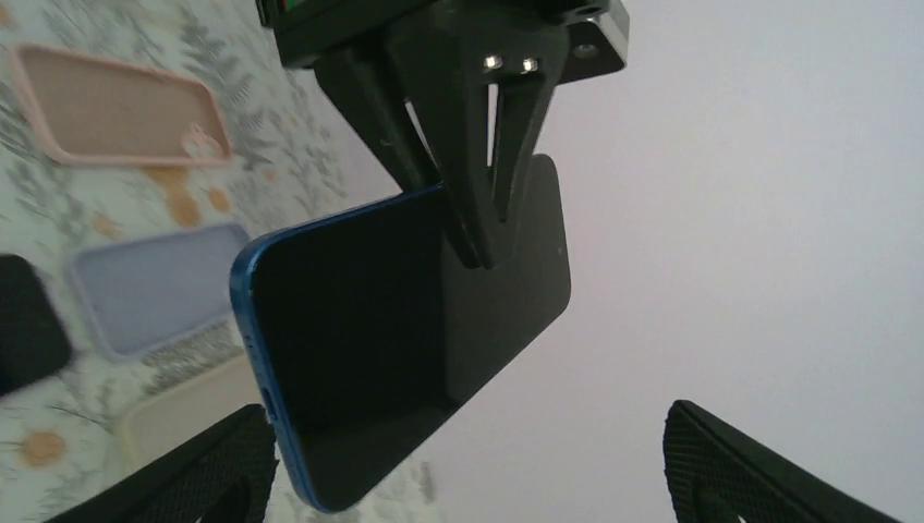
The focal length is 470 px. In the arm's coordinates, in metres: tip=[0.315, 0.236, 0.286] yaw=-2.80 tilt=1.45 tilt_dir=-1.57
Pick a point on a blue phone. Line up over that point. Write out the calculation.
Blue phone: pixel (383, 329)
Spot straight below the gripper: (320, 456)
Error right in the image ≈ -0.003 m
Error up in the image ≈ 0.030 m
Image right, in the arm's axes = (cos(yaw), sin(yaw)) = (cos(-2.80), sin(-2.80)) = (-0.942, -0.335)
Image up, in the arm's axes = (-sin(yaw), cos(yaw)) = (0.335, -0.942)
Move = error right × image right + error up × image up = -0.003 × (-0.942, -0.335) + 0.030 × (0.335, -0.942) = (0.013, -0.027) m
Target = tip + move = (0.315, 0.236) + (0.013, -0.027) = (0.328, 0.209) m
Distance to move = √(0.013² + (-0.027)²) = 0.030 m
Lined up already (within 0.02 m)? 0.030 ≥ 0.02, so no
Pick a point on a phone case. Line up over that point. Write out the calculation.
Phone case: pixel (178, 414)
Spot straight below the gripper: (320, 456)
Error right in the image ≈ 0.122 m (measured parallel to the ground, though from here the point appears left of the landing spot)
Error up in the image ≈ 0.106 m
Image right, in the arm's axes = (cos(yaw), sin(yaw)) = (cos(-2.80), sin(-2.80)) = (-0.942, -0.335)
Image up, in the arm's axes = (-sin(yaw), cos(yaw)) = (0.335, -0.942)
Move = error right × image right + error up × image up = 0.122 × (-0.942, -0.335) + 0.106 × (0.335, -0.942) = (-0.079, -0.141) m
Target = tip + move = (0.315, 0.236) + (-0.079, -0.141) = (0.236, 0.095) m
Distance to move = √((-0.079)² + (-0.141)²) = 0.162 m
Lined up already (within 0.02 m)? 0.162 ≥ 0.02, so no
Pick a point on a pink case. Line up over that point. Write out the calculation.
Pink case: pixel (117, 113)
Spot straight below the gripper: (320, 456)
Error right in the image ≈ -0.031 m
Error up in the image ≈ 0.266 m
Image right, in the arm's axes = (cos(yaw), sin(yaw)) = (cos(-2.80), sin(-2.80)) = (-0.942, -0.335)
Image up, in the arm's axes = (-sin(yaw), cos(yaw)) = (0.335, -0.942)
Move = error right × image right + error up × image up = -0.031 × (-0.942, -0.335) + 0.266 × (0.335, -0.942) = (0.118, -0.240) m
Target = tip + move = (0.315, 0.236) + (0.118, -0.240) = (0.433, -0.004) m
Distance to move = √(0.118² + (-0.240)²) = 0.267 m
Lined up already (within 0.02 m)? 0.267 ≥ 0.02, so no
